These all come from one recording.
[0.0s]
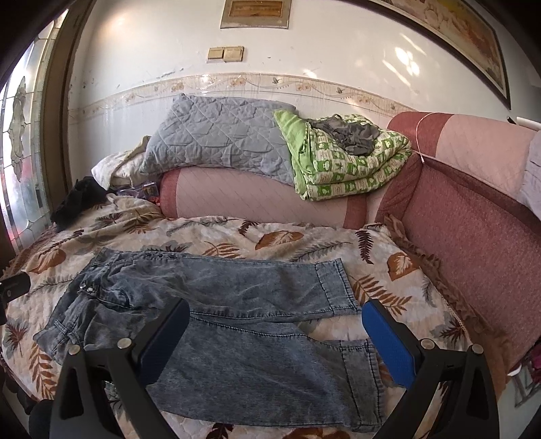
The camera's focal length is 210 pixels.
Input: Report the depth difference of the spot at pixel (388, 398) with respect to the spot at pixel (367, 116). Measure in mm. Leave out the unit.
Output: -597
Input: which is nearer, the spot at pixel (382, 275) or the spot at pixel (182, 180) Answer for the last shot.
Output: spot at pixel (382, 275)
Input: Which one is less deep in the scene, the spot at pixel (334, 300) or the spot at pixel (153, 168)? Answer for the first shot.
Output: spot at pixel (334, 300)
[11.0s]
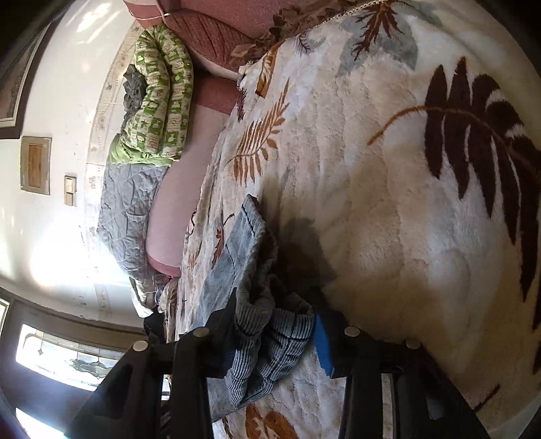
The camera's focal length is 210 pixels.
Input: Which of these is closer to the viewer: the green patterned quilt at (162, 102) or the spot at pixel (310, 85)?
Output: spot at pixel (310, 85)
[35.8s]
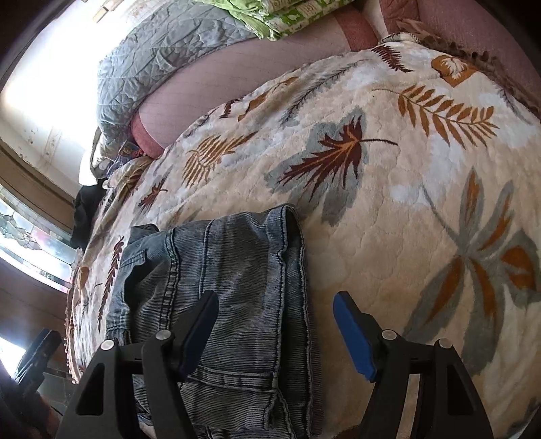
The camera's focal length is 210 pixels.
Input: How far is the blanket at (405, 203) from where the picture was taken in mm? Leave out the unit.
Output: 141
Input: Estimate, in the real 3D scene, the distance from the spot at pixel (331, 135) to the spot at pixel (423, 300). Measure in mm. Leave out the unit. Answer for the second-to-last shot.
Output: 119
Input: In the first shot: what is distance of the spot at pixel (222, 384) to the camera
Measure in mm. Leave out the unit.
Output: 229
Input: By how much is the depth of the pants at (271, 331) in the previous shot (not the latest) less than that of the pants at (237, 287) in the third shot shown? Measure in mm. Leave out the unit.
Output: 44
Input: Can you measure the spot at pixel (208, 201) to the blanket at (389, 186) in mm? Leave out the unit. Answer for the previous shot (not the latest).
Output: 443
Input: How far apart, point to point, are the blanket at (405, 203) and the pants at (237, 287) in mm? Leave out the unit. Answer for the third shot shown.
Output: 148
